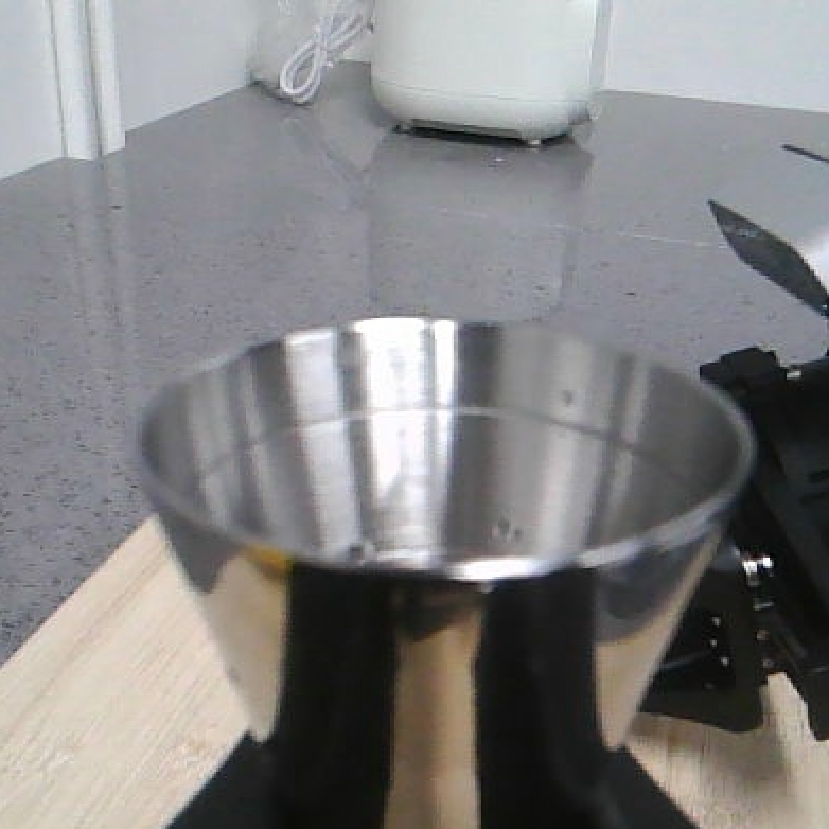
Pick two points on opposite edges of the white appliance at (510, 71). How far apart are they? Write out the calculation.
Real size ≈ 21.1 cm
Opposite edges: (372, 71), (603, 71)
Size in the image = 603 − 372 = 231 px
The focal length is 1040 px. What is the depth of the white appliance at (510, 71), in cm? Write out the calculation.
Depth = focal length × real size ÷ size in the image = 1040 × 21.1 ÷ 231 = 95.0 cm
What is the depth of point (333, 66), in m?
1.19
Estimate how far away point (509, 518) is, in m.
0.11
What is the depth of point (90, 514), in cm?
38.4
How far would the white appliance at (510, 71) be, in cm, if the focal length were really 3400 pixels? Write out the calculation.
Depth = focal length × real size ÷ size in the image = 3400 × 21.1 ÷ 231 = 310.6 cm
